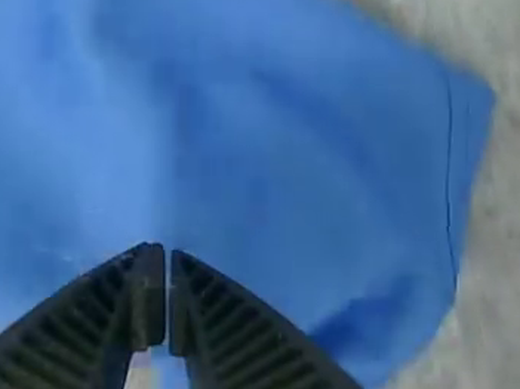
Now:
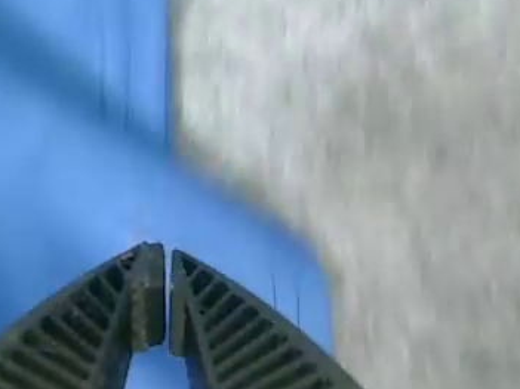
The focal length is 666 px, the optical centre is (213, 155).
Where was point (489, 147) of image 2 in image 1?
out of view
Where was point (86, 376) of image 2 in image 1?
on the gripper
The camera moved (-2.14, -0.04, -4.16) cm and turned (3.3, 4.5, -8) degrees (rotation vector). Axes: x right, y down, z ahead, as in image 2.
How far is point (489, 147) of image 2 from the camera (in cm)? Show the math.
In image 1: out of view, so can't triangulate
Estimated depth ≈ 21.8 cm
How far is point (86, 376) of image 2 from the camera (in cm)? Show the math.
In image 1: it moves with the camera, so can't triangulate
Estimated depth ≈ 9.6 cm
